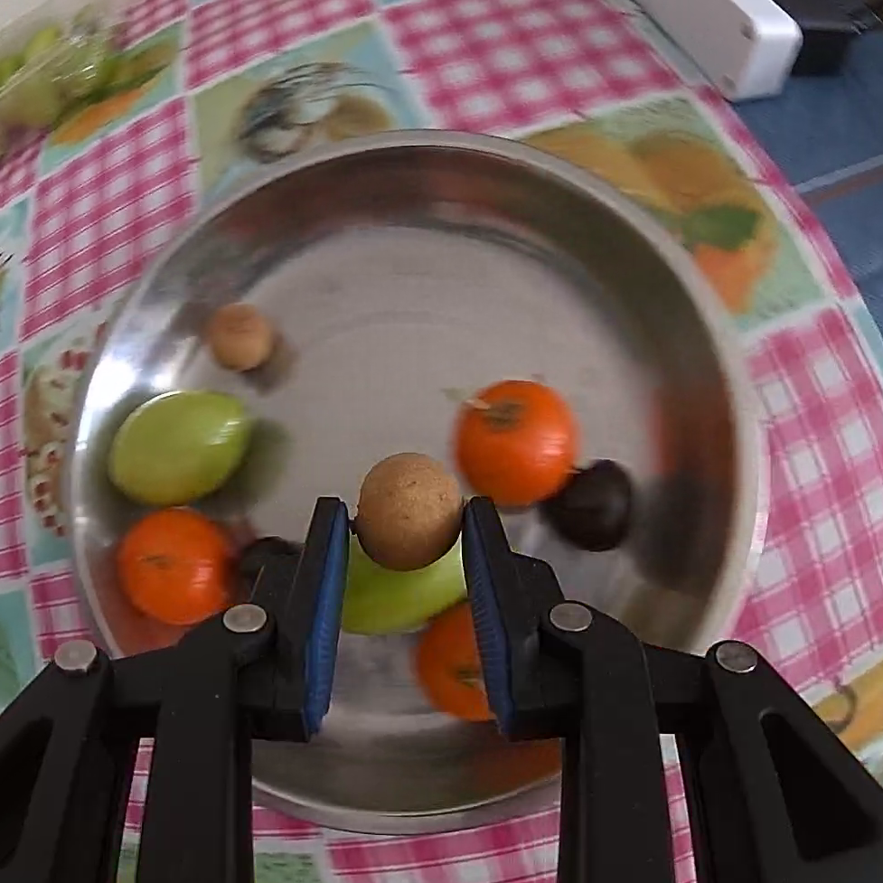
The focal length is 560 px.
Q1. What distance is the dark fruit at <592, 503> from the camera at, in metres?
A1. About 0.151 m.

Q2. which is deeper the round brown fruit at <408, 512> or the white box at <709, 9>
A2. The white box is further away.

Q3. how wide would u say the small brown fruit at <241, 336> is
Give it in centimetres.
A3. My estimate is 2.7 cm.

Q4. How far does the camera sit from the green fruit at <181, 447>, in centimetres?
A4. The camera is 17.5 cm from the green fruit at <181, 447>.

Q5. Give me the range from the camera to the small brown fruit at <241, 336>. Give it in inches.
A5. I'd say 7.7 in.

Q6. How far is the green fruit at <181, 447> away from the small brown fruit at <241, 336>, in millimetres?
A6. Close to 46 mm.

